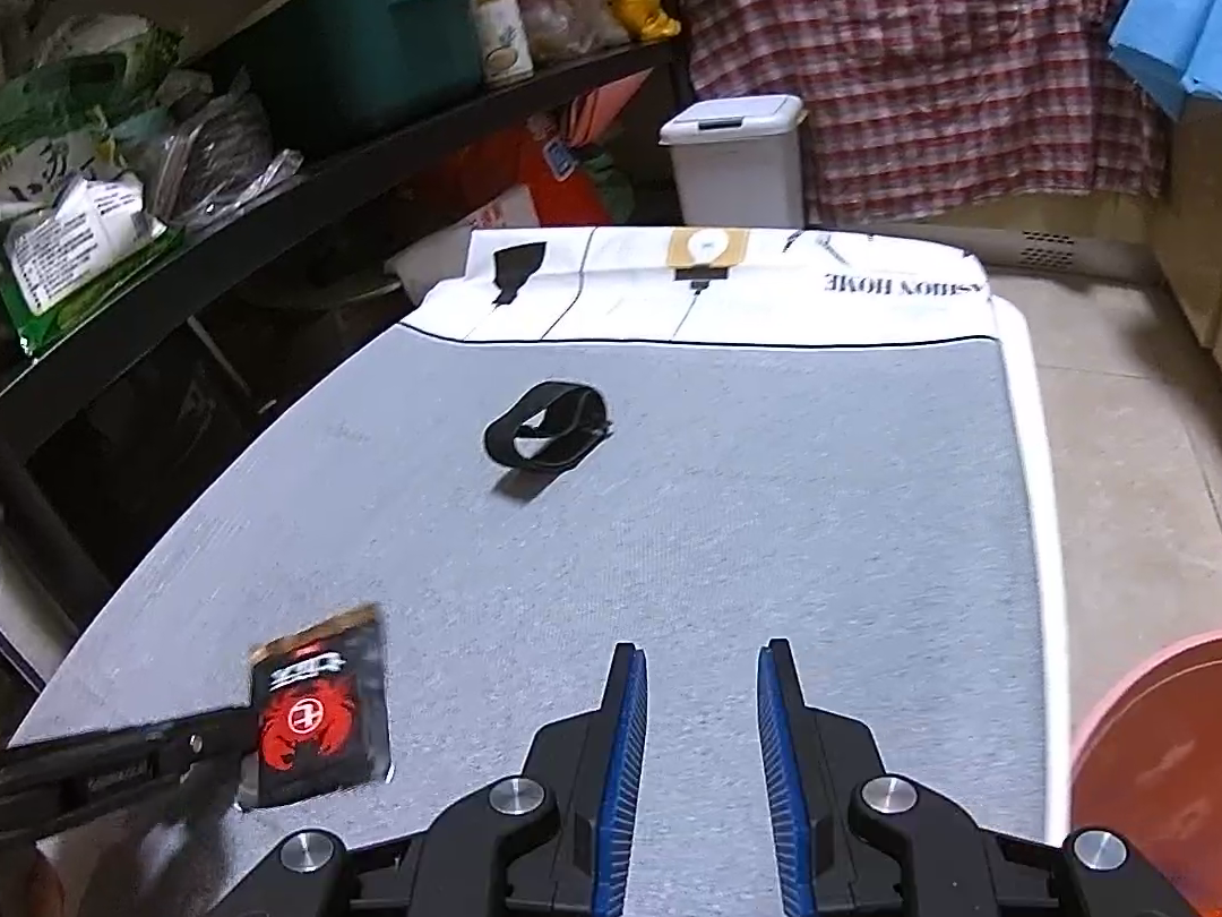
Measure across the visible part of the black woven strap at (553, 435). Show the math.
Physical size ≈ 4.4 cm
Edge pixels: (521, 398), (577, 463)
Size in the image = √((577 − 521)² + (463 − 398)²) = 86 px
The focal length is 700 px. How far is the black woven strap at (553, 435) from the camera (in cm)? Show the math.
Depth = focal length × physical size ÷ size in the image = 700 × 4.4 ÷ 86 = 35.8 cm
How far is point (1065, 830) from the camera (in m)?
0.170
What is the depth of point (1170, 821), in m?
0.303
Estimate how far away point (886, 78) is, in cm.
94.6
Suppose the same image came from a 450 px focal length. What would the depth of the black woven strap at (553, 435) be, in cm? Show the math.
Depth = focal length × physical size ÷ size in the image = 450 × 4.4 ÷ 86 = 23.0 cm
